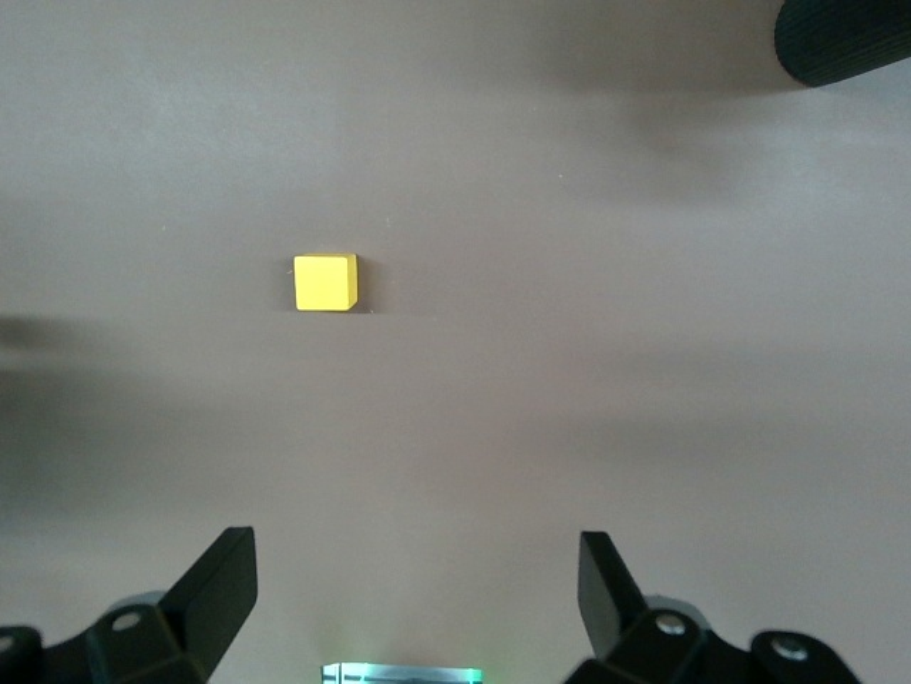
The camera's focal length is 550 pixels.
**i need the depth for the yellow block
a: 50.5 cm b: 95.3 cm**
a

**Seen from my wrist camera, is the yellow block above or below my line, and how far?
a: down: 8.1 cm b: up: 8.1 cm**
b

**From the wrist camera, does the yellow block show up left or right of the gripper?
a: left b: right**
a

